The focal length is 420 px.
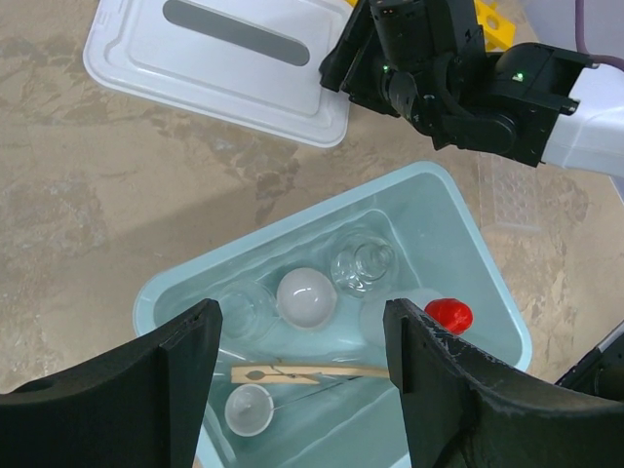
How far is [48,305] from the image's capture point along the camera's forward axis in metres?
0.387

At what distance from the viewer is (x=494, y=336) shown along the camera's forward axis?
1.285ft

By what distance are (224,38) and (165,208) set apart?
0.209 m

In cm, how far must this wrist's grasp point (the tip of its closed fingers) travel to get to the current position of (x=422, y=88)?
24.0

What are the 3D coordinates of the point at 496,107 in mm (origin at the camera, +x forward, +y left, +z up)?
(301, -136, 92)

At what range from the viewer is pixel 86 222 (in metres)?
0.412

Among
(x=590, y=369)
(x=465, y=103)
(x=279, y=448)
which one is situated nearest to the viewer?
(x=465, y=103)

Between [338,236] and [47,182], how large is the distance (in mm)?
290

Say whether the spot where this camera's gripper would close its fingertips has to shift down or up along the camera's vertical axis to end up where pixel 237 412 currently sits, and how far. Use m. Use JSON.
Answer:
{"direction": "down", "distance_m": 0.136}

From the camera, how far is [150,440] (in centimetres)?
8.9

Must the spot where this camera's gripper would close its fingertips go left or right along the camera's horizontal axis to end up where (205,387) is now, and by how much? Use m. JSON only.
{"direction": "left", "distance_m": 0.031}

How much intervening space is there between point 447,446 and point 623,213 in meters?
0.767

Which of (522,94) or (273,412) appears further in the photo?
(273,412)

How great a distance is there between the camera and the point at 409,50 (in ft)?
1.016

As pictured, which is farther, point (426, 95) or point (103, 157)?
point (103, 157)

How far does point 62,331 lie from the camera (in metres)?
0.387

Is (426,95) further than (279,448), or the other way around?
(279,448)

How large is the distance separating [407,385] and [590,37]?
77.9cm

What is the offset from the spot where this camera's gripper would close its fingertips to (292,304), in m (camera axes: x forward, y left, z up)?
(0.287, 0.019, -0.047)

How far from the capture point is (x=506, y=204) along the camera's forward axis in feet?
1.844

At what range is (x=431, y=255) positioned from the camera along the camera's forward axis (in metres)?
0.436

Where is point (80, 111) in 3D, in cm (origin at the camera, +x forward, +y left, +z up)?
(43.1, 23.3, 12.3)

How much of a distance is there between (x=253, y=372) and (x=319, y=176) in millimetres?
235

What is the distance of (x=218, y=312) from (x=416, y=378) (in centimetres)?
7.0

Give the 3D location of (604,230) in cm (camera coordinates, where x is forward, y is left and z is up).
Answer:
(64.2, -46.7, 0.6)

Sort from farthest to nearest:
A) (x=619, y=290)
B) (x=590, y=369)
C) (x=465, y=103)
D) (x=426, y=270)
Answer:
(x=619, y=290) → (x=590, y=369) → (x=426, y=270) → (x=465, y=103)

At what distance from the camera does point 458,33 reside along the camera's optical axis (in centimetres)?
29.4
